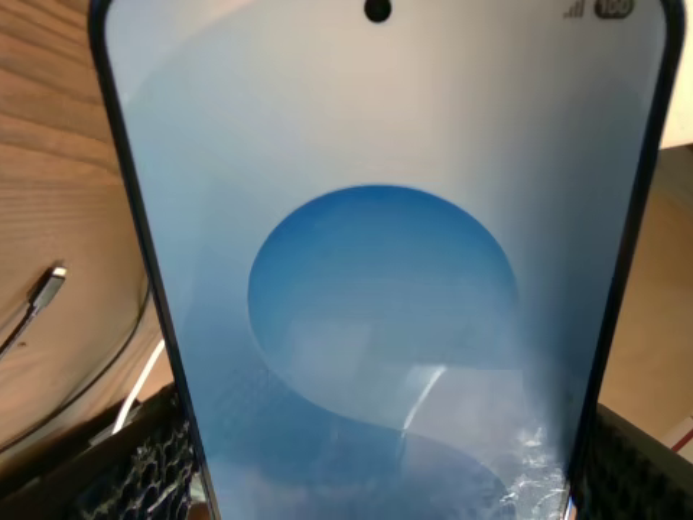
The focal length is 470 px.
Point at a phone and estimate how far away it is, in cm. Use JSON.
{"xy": [389, 150], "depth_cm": 6.7}
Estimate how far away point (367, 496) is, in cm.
9.3
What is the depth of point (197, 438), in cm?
8.8
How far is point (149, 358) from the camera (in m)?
0.61
